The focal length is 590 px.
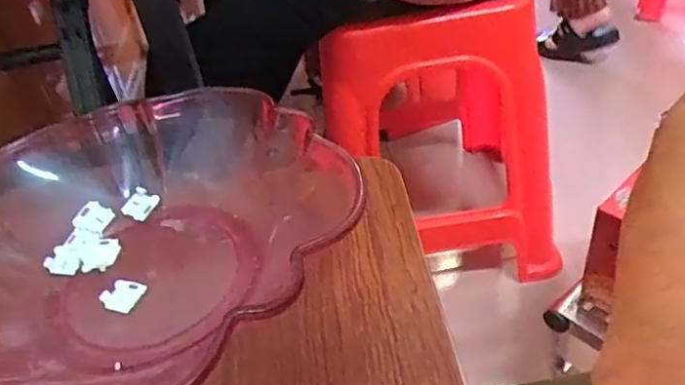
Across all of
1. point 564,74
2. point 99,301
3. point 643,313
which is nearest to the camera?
point 643,313

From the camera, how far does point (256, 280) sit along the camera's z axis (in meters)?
0.336

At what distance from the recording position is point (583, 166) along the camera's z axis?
5.969 ft

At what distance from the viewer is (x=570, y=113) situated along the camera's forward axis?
5.642 feet

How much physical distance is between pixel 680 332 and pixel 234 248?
9.65 inches

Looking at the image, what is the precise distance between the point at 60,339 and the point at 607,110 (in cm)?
174.5

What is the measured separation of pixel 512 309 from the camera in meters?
0.960

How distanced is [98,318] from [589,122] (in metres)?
1.697

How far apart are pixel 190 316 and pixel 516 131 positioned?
0.669 metres

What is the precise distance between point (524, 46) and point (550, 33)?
0.898m

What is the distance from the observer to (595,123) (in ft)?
5.806

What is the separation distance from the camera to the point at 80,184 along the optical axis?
1.318ft

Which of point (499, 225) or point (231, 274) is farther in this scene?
point (499, 225)

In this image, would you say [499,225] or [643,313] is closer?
[643,313]

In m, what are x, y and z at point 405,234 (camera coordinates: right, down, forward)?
(0.039, 0.026, 0.364)

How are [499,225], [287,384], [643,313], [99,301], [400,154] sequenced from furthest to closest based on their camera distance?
[400,154] > [499,225] > [99,301] > [287,384] > [643,313]

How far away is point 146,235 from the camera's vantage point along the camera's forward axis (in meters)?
0.392

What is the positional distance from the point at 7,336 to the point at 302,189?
0.181 meters

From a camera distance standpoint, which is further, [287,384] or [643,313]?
[287,384]

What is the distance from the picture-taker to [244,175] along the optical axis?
40.9cm

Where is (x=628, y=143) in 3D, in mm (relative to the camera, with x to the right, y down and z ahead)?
(884, -151, 1832)

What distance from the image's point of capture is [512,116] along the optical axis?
87.0cm

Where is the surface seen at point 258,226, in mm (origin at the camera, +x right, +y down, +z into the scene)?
(-52, 21, 366)
